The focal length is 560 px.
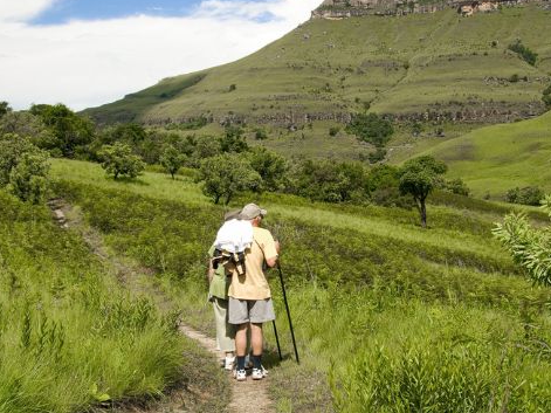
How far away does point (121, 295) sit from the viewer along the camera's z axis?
26.0 ft

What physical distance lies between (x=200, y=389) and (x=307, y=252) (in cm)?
2011

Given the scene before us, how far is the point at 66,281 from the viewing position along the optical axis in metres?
9.25

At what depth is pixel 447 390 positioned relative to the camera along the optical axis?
4127 millimetres

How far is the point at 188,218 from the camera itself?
3315 cm

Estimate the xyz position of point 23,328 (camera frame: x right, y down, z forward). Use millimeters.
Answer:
(-2354, 1139, 5209)

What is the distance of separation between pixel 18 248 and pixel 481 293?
14.6 meters

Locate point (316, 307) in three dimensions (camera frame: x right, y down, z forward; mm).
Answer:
(773, 1910, 10713)

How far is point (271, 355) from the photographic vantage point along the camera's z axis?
8.74 metres

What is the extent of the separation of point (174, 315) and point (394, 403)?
3.55m

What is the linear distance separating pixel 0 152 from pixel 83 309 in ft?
120

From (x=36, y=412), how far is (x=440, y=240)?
1837 inches

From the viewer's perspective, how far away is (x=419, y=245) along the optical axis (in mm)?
40997

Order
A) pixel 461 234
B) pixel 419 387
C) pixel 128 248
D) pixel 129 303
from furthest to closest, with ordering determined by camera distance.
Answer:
1. pixel 461 234
2. pixel 128 248
3. pixel 129 303
4. pixel 419 387

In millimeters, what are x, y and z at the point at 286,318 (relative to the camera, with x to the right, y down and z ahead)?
(186, 2021, 10142)

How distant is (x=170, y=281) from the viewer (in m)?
14.8

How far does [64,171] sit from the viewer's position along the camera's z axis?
5252 centimetres

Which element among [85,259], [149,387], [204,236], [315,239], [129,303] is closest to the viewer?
[149,387]

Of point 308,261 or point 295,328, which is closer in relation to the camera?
point 295,328

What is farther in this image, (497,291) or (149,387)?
(497,291)

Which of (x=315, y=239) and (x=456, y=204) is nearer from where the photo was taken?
(x=315, y=239)

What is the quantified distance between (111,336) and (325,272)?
48.6 feet

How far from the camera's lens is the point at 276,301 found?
36.5 ft
